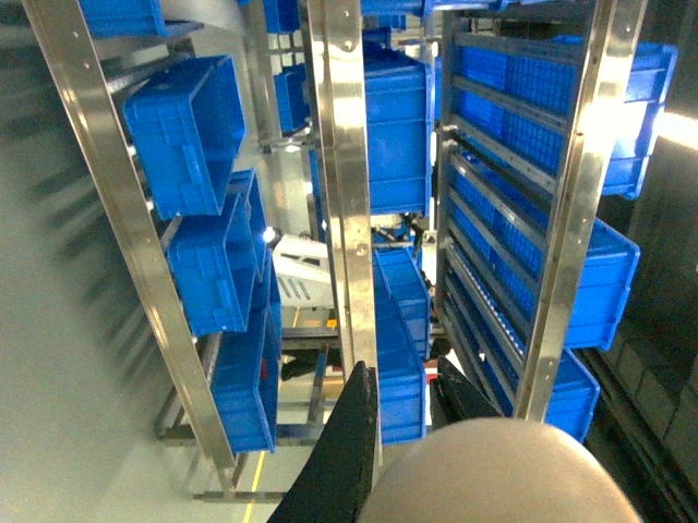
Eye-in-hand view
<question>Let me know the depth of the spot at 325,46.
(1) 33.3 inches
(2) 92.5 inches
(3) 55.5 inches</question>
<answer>(1) 33.3 inches</answer>
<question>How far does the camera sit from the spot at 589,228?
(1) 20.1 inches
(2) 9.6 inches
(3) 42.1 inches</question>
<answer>(3) 42.1 inches</answer>
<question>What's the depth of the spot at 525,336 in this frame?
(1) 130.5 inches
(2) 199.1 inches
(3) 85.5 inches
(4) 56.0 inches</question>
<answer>(4) 56.0 inches</answer>
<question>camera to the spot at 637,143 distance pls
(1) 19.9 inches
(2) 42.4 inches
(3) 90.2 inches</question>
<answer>(2) 42.4 inches</answer>
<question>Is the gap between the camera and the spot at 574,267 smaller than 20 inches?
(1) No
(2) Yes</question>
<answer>(1) No</answer>
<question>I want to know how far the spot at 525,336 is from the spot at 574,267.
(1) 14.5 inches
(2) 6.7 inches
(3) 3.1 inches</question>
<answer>(1) 14.5 inches</answer>
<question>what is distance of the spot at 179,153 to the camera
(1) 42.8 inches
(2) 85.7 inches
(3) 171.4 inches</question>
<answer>(1) 42.8 inches</answer>
